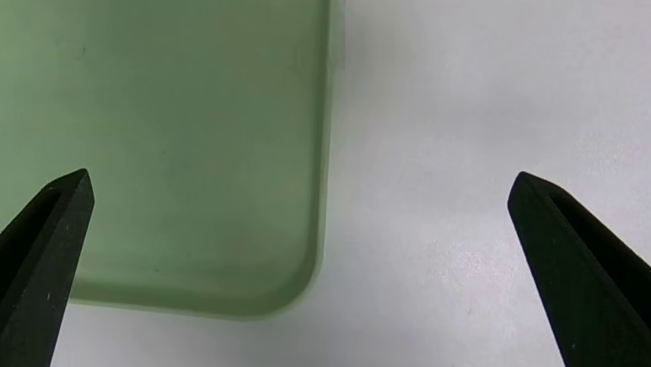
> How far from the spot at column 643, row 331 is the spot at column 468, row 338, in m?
Around 0.174 metres.
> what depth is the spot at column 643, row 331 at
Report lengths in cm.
Around 8.8 centimetres.
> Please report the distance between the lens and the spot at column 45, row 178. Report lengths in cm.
Around 24.5 centimetres.
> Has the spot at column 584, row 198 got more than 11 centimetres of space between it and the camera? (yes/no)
Yes.
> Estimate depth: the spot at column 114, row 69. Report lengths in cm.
Around 23.7 centimetres.
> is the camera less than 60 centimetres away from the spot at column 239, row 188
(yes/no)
Yes.
